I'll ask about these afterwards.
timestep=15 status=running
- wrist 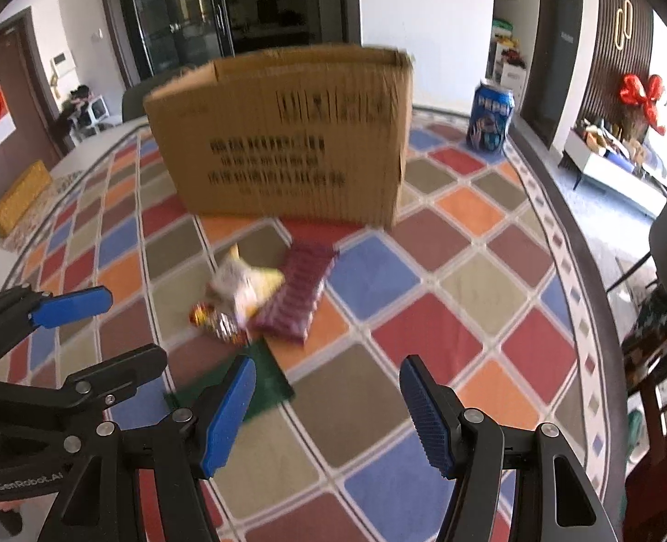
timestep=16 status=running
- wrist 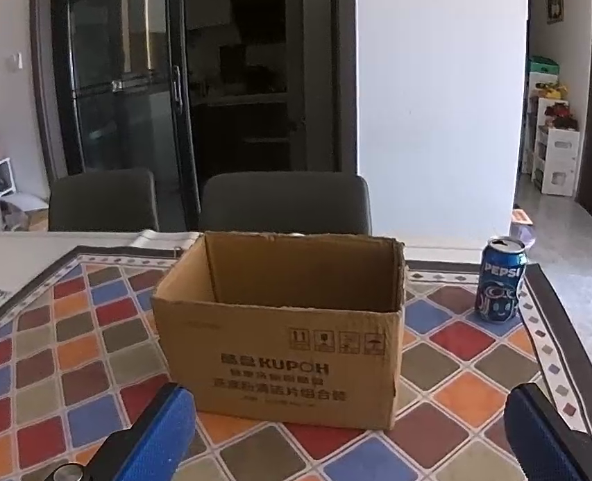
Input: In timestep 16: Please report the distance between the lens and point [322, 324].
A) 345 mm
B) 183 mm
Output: A) 345 mm
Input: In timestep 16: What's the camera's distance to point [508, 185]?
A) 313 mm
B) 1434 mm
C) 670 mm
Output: B) 1434 mm
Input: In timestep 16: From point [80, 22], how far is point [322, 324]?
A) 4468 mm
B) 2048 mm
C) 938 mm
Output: B) 2048 mm
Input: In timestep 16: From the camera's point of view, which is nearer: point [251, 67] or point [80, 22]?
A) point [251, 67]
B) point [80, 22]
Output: B) point [80, 22]
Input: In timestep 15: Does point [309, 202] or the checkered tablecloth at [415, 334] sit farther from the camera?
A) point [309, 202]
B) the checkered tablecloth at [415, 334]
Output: A) point [309, 202]
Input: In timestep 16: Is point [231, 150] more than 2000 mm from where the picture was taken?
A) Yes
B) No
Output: A) Yes
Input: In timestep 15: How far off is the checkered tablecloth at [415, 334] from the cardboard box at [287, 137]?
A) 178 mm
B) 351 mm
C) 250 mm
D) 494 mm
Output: A) 178 mm
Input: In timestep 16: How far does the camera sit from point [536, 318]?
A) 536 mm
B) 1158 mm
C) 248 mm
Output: A) 536 mm
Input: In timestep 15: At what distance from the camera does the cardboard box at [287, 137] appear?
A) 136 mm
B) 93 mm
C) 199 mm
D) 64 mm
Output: C) 199 mm
